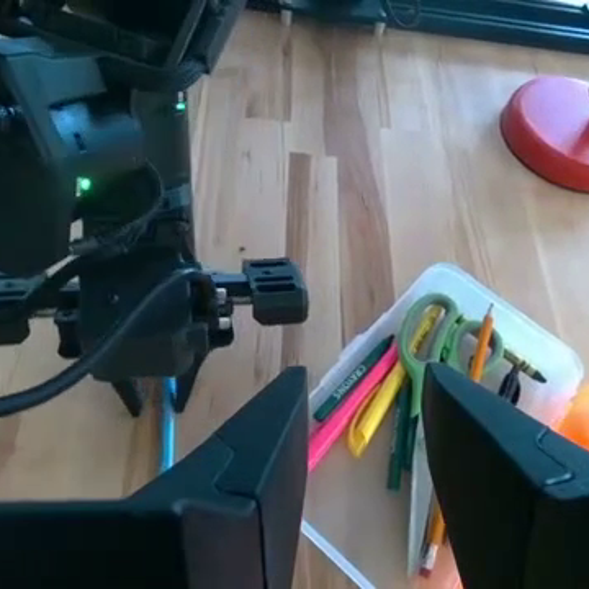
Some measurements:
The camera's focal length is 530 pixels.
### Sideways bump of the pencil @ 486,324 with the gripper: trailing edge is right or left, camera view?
left

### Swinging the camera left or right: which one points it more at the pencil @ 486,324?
right

